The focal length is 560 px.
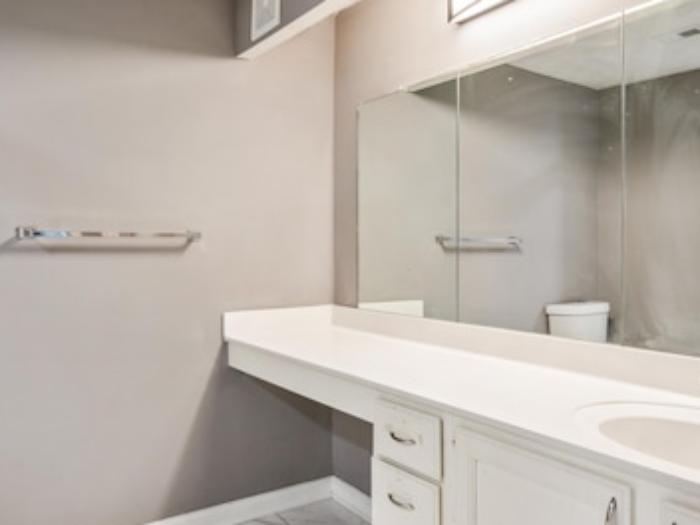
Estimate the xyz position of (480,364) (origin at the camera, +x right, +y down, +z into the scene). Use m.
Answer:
(0.42, 0.33, 1.82)

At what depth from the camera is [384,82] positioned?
243cm

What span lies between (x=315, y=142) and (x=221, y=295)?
855 mm

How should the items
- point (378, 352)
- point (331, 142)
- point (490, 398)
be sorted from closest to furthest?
point (490, 398), point (378, 352), point (331, 142)

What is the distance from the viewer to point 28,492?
200cm

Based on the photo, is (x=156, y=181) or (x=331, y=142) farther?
(x=331, y=142)

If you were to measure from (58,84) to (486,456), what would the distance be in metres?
1.91

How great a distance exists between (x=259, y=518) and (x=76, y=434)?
893mm

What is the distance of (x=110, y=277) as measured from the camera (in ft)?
6.99

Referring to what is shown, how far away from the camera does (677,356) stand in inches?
58.1

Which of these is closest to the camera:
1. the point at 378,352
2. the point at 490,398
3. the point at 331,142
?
the point at 490,398

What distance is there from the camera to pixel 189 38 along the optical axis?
2295mm

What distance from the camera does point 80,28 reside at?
207 centimetres

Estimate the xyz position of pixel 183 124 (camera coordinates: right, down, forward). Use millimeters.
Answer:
(-691, -571, 2286)

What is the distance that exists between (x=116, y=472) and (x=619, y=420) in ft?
5.98

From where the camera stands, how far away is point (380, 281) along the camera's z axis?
249 cm

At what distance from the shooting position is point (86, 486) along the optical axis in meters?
2.11

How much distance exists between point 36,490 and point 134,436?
374mm

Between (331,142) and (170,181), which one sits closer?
(170,181)

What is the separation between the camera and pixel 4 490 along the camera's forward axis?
196 cm

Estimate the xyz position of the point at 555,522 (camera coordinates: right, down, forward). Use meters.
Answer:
(0.41, 0.52, 1.14)

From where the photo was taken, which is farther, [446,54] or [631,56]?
[446,54]

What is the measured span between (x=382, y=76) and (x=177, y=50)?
34.1 inches
